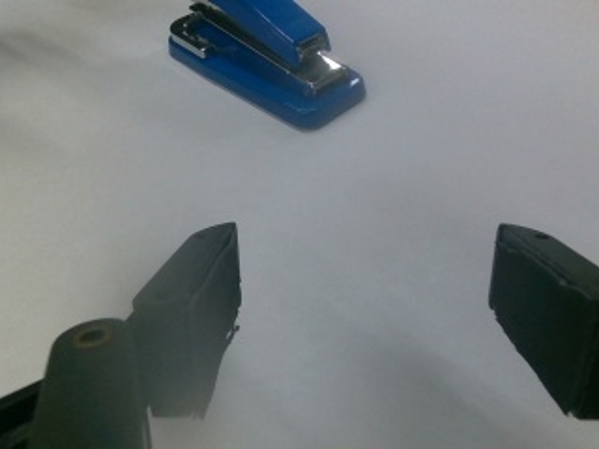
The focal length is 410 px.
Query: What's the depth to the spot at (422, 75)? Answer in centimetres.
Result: approx. 23.6 centimetres
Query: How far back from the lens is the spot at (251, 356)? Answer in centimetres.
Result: approx. 13.8 centimetres
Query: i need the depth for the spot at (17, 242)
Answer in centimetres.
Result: approx. 17.8 centimetres
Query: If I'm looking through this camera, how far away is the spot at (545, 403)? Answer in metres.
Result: approx. 0.119 metres
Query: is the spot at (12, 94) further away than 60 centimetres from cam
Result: no
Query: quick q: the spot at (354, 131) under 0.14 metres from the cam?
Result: no
